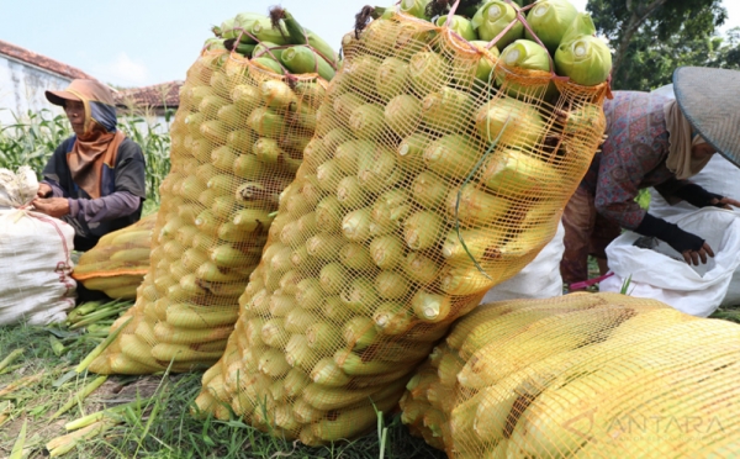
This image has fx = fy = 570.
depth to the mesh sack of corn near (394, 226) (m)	1.2
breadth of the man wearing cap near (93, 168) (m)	0.5
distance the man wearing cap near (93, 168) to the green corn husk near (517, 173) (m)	2.4
